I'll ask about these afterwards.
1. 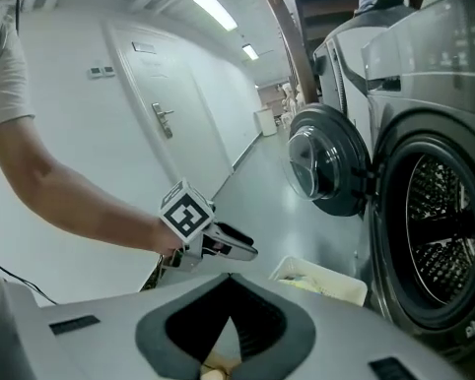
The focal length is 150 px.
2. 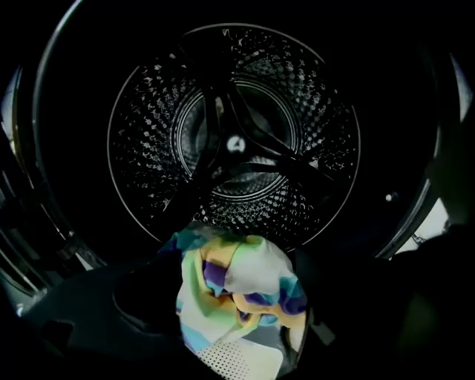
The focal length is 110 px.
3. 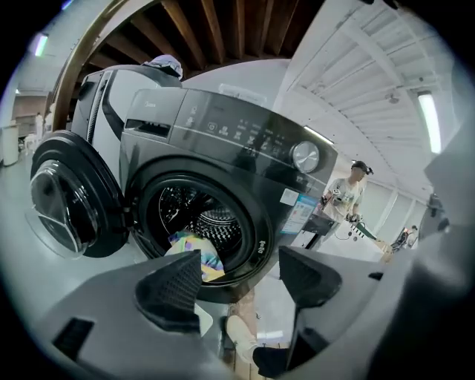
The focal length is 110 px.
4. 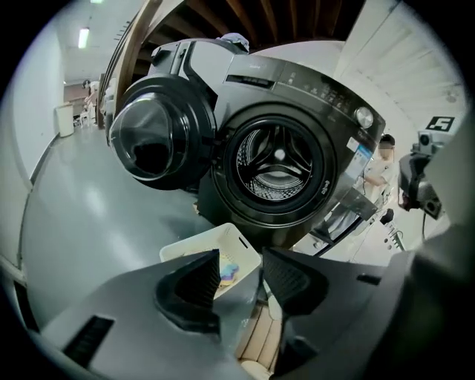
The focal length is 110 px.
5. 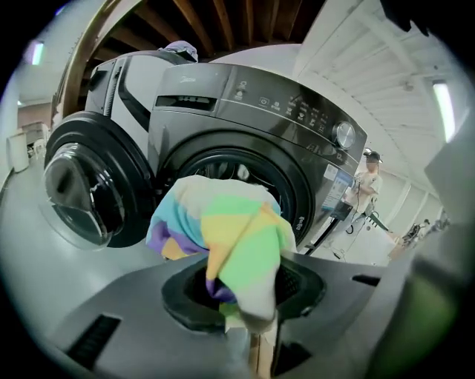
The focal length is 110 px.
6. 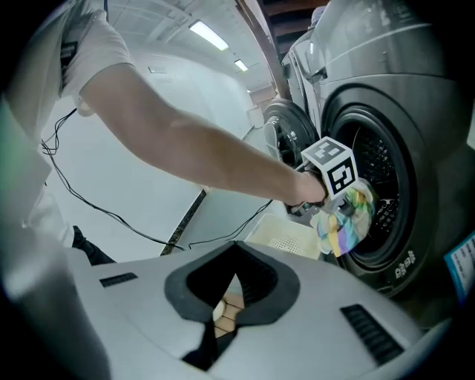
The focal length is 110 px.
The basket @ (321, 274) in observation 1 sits 0.5 m from the camera.
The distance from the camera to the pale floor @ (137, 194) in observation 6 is 0.8 m.
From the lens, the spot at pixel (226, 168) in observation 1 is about 2.2 m away.
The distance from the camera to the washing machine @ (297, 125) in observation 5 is 0.2 m.
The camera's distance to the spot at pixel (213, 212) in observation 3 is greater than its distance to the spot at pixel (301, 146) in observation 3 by 0.6 m.
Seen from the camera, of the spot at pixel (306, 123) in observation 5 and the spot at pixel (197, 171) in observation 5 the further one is the spot at pixel (197, 171) in observation 5.
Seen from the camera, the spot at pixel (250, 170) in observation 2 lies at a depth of 0.5 m.
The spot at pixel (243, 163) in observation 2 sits 0.5 m from the camera.
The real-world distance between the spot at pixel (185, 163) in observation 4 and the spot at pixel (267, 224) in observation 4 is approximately 0.5 m.
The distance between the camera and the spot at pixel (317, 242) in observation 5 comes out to 0.9 m.
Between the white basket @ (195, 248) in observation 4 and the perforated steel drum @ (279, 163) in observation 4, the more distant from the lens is the perforated steel drum.
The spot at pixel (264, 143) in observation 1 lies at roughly 3.5 m from the camera.
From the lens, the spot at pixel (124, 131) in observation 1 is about 0.9 m away.
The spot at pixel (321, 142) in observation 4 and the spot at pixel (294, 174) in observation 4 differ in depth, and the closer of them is the spot at pixel (321, 142) in observation 4.
